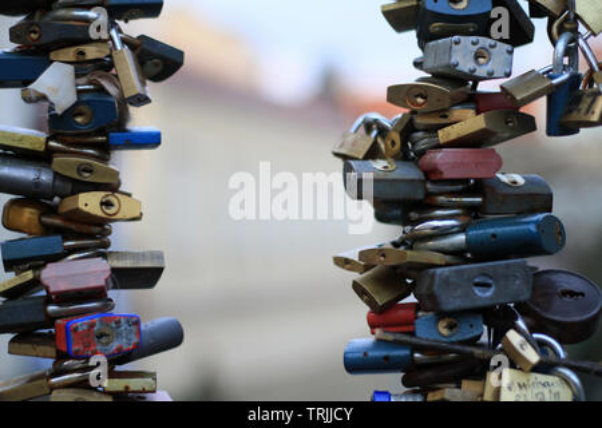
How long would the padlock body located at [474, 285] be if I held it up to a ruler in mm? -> 55 millimetres
